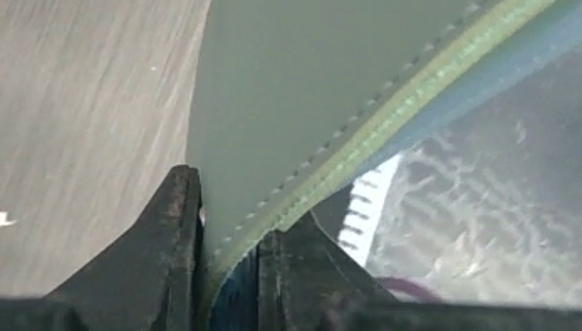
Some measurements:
Operator: How far is the point at (x=458, y=175) from me, looking through this camera? No need to be exact. Reply in plain English.
Robot: I'd say 21 inches.
Operator: What's the z-distance of the point at (x=368, y=209) from the camera? No need to be exact. Reply in plain English.
Robot: 20 inches from the camera.
Operator: Which is nearest the camera out of the point at (x=398, y=32) and the point at (x=9, y=57)? Reply in plain English.
Robot: The point at (x=398, y=32) is in front.
Operator: i need the depth for the point at (x=15, y=84)
No need to be exact. Reply in plain English.
Robot: About 16 inches.
Operator: How far off is the point at (x=396, y=68) from whoever took this picture? No need to be exact. Reply in plain English.
Robot: I'd say 3 inches.
Operator: Looking at this photo, what's the depth of the point at (x=311, y=160)? No need to be exact. Reply in plain English.
Robot: The point at (x=311, y=160) sits about 4 inches away.
